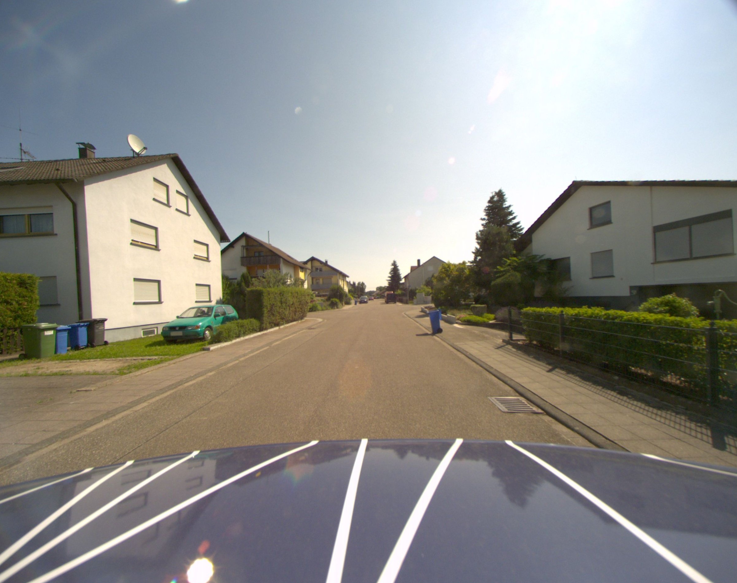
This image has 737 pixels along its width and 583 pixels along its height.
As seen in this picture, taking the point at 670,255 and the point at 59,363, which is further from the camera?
the point at 670,255

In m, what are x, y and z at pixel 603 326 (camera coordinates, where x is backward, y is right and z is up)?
(-4.97, 4.13, -0.62)

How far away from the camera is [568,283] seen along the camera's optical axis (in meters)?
17.3

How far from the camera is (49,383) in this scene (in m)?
6.04

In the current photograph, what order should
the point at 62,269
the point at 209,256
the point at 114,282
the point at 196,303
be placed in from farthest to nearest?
1. the point at 209,256
2. the point at 196,303
3. the point at 114,282
4. the point at 62,269

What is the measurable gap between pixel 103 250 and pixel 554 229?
24140mm

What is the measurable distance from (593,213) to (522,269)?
14.6 feet

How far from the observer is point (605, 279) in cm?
1498

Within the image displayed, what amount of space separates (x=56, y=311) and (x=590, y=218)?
84.3 ft

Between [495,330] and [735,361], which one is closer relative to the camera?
[735,361]

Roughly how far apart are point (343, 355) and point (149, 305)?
39.6 feet

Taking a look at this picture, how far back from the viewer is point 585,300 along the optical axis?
16.2 m

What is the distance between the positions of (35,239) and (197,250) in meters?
7.75

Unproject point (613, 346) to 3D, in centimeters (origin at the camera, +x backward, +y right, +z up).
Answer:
(-479, 414, -94)

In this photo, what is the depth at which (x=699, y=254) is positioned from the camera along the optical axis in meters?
11.3

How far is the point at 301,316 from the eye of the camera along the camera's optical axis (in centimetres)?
1846

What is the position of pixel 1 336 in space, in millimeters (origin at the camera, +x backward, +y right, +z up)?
(-8772, -11745, -1440)

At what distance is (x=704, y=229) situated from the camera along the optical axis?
11180mm

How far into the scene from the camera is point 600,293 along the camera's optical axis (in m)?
15.4

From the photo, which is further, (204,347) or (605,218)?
(605,218)

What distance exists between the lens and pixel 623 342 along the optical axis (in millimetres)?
4570

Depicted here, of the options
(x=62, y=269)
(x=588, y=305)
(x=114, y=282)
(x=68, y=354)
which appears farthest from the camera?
(x=588, y=305)

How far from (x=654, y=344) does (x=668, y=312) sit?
14.9ft
